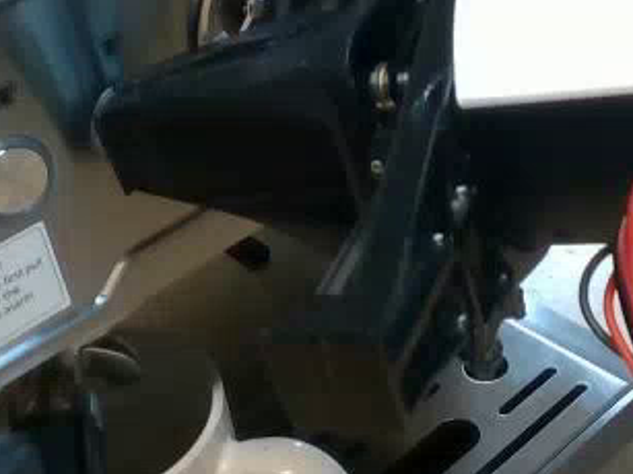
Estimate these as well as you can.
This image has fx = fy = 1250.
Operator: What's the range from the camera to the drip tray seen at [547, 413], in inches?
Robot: approximately 19.2 inches
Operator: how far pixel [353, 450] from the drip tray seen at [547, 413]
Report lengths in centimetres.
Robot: approximately 7.7 centimetres
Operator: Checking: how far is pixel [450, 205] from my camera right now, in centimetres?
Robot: approximately 20.8 centimetres
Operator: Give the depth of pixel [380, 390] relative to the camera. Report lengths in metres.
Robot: approximately 0.185 metres
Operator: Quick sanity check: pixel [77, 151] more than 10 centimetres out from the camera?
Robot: yes
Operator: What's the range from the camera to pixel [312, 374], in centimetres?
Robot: approximately 18.7 centimetres
